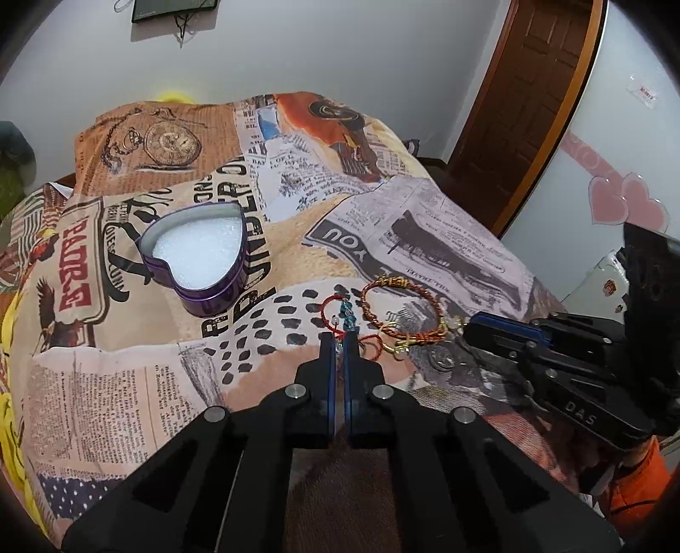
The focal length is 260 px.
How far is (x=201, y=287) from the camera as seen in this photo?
0.168 metres

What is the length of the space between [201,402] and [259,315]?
0.236ft

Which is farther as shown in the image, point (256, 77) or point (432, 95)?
point (432, 95)

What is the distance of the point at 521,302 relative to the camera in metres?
0.240

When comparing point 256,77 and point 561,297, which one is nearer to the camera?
point 561,297

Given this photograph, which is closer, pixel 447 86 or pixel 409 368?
pixel 409 368

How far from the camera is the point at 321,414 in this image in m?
0.072

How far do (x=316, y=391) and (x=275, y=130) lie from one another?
65.4 centimetres

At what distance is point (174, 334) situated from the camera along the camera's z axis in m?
0.167

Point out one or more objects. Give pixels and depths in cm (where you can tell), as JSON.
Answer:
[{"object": "red-and-gold braided bracelet", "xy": [403, 306]}, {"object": "purple heart-shaped tin", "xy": [199, 260], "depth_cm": 18.8}, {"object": "wooden door", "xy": [531, 106], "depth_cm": 114.5}]

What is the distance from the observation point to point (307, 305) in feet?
0.557

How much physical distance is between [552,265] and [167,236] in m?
1.324

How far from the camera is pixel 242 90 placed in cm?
102.3

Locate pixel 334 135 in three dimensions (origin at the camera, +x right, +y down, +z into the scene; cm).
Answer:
(-1.5, -32.7, 55.7)

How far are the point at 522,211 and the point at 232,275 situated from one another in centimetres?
130.9

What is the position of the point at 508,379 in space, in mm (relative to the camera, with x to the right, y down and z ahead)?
(111, 70, 137)

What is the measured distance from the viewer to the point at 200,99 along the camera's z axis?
37.04 inches

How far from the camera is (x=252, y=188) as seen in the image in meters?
0.287
